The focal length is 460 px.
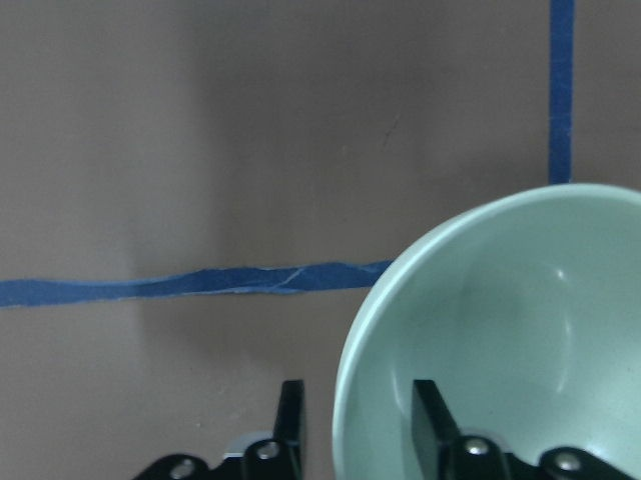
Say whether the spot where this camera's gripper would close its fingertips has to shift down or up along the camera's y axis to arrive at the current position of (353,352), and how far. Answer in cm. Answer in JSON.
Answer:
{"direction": "up", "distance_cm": 2.8}

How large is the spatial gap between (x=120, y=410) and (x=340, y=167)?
11.9 cm

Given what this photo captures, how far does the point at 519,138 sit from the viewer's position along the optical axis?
0.586 ft

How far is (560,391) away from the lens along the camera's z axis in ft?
0.611

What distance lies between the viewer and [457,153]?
0.176 meters

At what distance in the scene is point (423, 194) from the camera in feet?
0.575

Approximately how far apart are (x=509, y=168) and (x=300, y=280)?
3.59 inches

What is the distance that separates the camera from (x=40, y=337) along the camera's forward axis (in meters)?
0.161

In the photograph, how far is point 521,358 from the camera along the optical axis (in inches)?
7.23

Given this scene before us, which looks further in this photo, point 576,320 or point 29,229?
point 576,320

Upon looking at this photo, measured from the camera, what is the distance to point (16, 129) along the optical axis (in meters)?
0.152

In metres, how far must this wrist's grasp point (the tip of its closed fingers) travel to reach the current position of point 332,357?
0.023

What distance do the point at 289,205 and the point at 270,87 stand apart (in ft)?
0.137

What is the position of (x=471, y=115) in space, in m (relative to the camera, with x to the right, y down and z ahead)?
(0.056, -0.048, 0.175)

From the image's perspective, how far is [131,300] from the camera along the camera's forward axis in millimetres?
164

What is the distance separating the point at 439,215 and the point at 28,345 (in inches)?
6.09

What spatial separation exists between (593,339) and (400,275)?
0.102 meters

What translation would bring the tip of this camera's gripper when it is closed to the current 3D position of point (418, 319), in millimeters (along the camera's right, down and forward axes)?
(23, -29, 11)

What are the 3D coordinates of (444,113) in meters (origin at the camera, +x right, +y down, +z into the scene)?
(0.045, -0.048, 0.173)

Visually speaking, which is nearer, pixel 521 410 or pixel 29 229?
pixel 29 229

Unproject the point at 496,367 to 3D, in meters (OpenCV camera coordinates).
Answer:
(0.068, 0.049, 0.182)

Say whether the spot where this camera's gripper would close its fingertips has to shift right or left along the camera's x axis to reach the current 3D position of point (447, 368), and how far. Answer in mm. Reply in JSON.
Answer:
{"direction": "right", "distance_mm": 35}

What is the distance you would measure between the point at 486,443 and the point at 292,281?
0.085 meters

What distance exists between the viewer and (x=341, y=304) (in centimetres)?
17.5

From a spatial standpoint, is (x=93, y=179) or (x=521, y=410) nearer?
(x=93, y=179)
